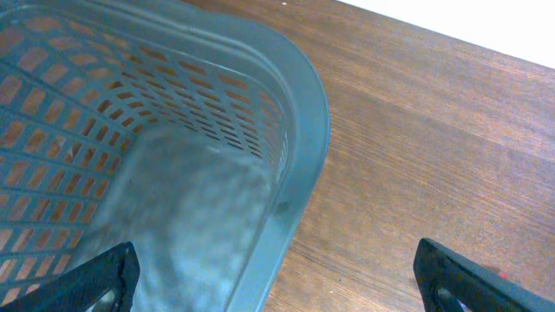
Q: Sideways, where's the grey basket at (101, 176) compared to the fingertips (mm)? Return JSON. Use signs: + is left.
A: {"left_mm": 247}
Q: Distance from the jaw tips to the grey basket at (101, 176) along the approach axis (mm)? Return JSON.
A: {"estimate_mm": 267}
